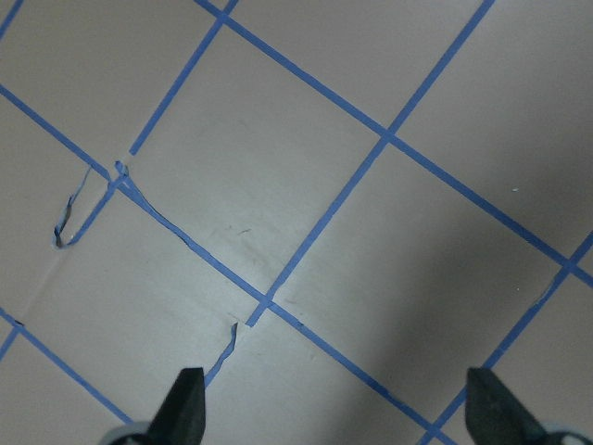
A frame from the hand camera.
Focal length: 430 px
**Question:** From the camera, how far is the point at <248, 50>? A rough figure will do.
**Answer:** 50 cm.

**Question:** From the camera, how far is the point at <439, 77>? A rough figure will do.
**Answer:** 47 cm.

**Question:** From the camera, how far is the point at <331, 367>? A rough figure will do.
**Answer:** 50 cm.

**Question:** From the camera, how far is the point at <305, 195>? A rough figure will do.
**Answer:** 50 cm.

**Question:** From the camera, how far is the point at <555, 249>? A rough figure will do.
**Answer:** 46 cm.

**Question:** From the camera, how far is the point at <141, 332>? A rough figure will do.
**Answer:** 54 cm.

